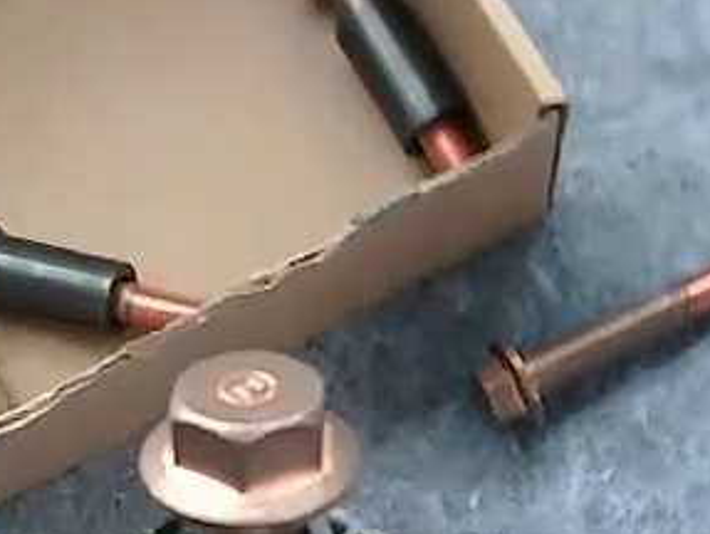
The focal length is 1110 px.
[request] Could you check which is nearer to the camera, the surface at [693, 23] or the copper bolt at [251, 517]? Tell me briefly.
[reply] The copper bolt at [251, 517].
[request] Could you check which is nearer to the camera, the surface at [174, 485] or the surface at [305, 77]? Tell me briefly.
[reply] The surface at [174, 485].
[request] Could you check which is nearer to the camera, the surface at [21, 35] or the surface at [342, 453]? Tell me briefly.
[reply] The surface at [342, 453].
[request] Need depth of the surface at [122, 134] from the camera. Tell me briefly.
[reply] 11.0 inches.
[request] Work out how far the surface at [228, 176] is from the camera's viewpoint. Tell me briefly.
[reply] The depth is 10.7 inches.
